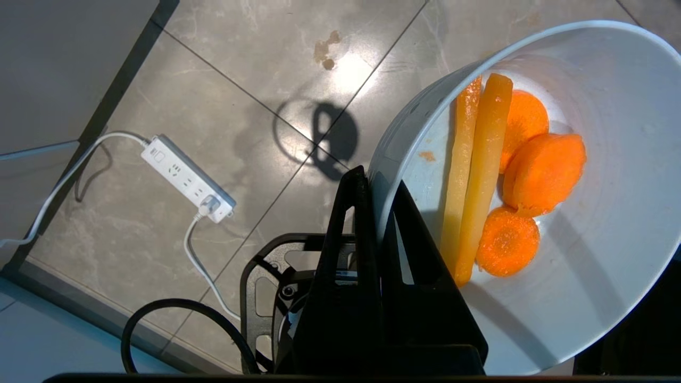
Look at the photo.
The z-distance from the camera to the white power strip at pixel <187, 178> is 715 mm.
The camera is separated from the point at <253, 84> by 698 mm.
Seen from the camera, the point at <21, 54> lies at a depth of 395 mm.
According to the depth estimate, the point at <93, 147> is 708 mm from the camera.
